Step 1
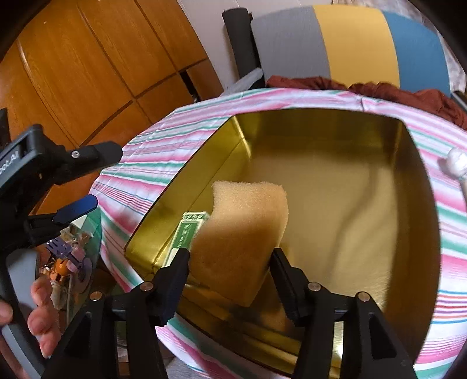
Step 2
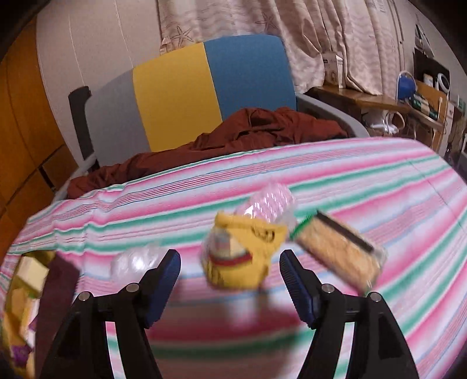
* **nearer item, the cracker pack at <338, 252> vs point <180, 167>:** The cracker pack at <338, 252>.
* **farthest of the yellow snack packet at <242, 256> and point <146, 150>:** Point <146, 150>.
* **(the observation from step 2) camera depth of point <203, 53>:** 59.8 cm.
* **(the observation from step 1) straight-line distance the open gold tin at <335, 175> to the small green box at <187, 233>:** 18.2 cm.
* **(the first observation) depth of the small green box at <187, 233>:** 17.3 cm.
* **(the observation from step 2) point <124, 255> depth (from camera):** 15.7 cm.
